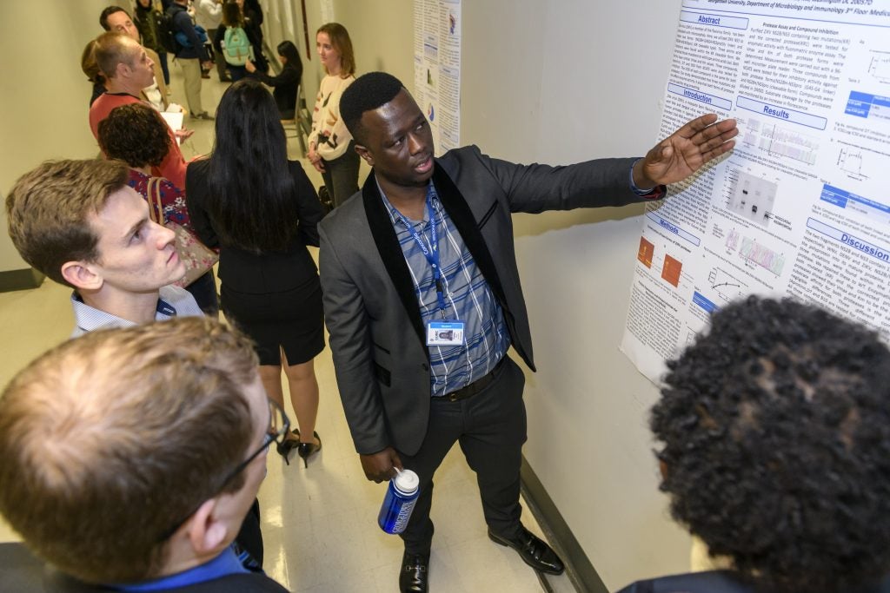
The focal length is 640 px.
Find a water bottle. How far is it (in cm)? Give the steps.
Position in the image: (399, 502)
Opposite edges: (388, 532), (409, 470)
Size in the image = √((409 − 388)² + (532 − 470)²) = 65 px
True size ≈ 18.7 cm
Depth = focal length × true size / size in the image = 640 × 18.7 / 65 = 184.1 cm
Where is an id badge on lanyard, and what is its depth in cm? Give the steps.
Position in the image: (432, 256)
Opposite edges: (427, 197), (448, 345)
Size in the image = √((448 − 427)² + (345 − 197)²) = 149 px
True size ≈ 39.7 cm
Depth = focal length × true size / size in the image = 640 × 39.7 / 149 = 170.5 cm
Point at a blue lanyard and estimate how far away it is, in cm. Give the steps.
Position in the image: (429, 252)
Opposite edges: (428, 194), (444, 318)
Size in the image = √((444 − 428)² + (318 − 194)²) = 125 px
True size ≈ 33.0 cm
Depth = focal length × true size / size in the image = 640 × 33.0 / 125 = 169.0 cm
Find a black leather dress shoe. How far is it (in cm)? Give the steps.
Position in the image: (532, 551)
Opposite edges: (489, 529), (563, 569)
Size in the image = √((563 − 489)² + (569 − 529)²) = 84 px
True size ≈ 29.4 cm
Depth = focal length × true size / size in the image = 640 × 29.4 / 84 = 224.0 cm
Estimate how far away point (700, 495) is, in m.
0.848
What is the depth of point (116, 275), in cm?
147.4
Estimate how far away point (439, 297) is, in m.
1.703
